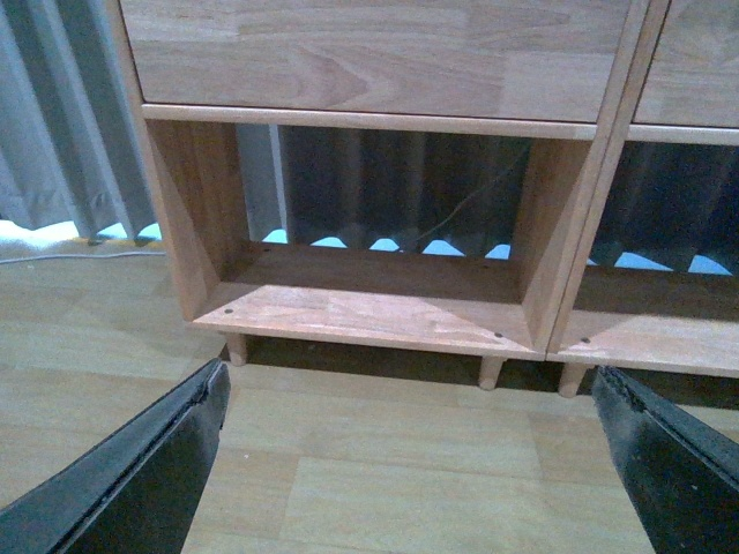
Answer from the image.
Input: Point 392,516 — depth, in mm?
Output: 619 millimeters, roughly.
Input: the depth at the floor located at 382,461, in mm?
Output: 688 millimeters, roughly.
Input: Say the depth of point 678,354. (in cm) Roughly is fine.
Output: The camera is 70 centimeters from point 678,354.
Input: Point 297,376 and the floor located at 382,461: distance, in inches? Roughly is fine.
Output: I'd say 9 inches.
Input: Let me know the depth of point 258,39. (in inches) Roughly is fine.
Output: Approximately 20 inches.
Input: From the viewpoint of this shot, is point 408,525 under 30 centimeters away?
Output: no
